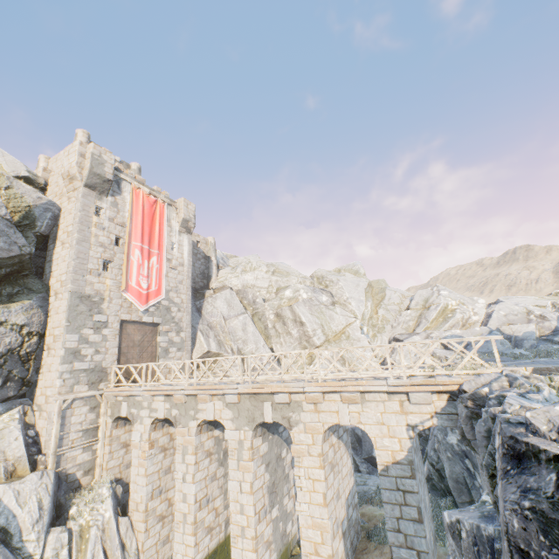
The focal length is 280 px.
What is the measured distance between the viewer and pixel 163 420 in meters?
14.6

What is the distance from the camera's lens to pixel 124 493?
1522cm

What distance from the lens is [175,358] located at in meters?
20.7

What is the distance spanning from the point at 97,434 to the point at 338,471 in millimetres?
12793

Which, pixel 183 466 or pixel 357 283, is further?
pixel 357 283

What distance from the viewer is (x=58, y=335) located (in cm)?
1472

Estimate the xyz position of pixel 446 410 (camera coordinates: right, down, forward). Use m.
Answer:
(5.17, 4.06, 8.64)

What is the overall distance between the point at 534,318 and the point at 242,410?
2829 centimetres

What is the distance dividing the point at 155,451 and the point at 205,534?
4.31 meters

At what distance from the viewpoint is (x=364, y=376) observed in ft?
31.8

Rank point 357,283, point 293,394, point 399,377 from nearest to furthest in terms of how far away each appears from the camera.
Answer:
point 399,377
point 293,394
point 357,283

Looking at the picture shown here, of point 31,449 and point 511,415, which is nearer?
point 511,415

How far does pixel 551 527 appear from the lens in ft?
7.77

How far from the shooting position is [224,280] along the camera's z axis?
30.7m

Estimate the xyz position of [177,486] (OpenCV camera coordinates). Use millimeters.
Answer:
(-4545, 9266, 12484)

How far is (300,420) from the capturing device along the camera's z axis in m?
10.6

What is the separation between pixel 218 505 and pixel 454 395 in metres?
11.8

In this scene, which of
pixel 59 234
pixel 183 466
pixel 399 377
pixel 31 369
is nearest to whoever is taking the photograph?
pixel 399 377

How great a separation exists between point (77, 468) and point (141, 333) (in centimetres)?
758

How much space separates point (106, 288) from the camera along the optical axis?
1698 cm

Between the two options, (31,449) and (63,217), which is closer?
(31,449)

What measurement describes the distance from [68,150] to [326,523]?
23.4 meters

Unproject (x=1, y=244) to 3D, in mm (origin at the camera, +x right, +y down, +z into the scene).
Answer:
(-13616, -1689, 13680)
